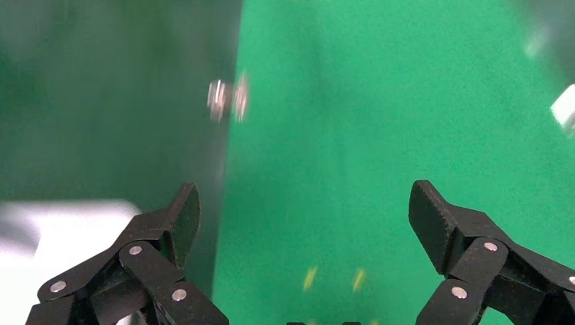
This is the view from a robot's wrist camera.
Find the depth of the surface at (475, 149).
51.3 centimetres
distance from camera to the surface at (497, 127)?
53.2 centimetres
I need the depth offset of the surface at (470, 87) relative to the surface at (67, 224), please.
8.4 centimetres
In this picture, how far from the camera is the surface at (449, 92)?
57.0 centimetres
